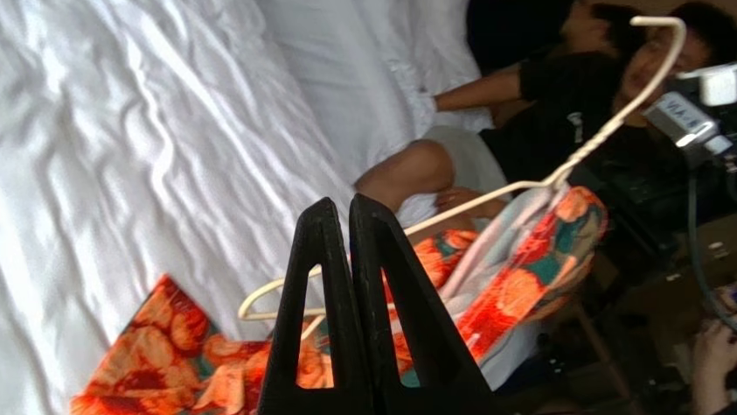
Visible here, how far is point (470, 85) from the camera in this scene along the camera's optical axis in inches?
67.79

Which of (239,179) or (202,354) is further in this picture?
(239,179)

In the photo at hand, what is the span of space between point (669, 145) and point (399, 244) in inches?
16.25

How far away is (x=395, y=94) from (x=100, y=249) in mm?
1212

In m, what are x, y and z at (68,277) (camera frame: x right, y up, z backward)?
(-0.236, -0.054, -0.417)

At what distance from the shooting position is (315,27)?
1.588 metres

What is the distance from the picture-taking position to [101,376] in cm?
39.3

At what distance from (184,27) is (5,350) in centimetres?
52.7

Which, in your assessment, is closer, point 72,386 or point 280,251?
point 72,386

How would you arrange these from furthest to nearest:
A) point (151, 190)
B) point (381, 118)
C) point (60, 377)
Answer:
point (381, 118) → point (151, 190) → point (60, 377)

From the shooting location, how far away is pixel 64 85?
0.511 meters

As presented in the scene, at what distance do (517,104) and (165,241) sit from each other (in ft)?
4.551

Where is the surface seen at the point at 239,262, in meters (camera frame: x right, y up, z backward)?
(-0.145, -0.061, -0.621)

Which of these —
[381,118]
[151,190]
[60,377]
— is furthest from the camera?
[381,118]

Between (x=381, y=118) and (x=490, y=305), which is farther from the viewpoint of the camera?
(x=381, y=118)

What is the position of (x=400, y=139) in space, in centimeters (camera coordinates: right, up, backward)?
(7.9, 17.8, -154.8)

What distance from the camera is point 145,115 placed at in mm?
596

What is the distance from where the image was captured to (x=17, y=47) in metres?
0.481

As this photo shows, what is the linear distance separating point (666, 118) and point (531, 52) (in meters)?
1.557

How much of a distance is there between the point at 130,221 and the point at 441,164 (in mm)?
1027

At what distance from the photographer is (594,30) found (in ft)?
6.191

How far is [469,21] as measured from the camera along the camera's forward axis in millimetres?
1907

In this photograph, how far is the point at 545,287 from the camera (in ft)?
1.268
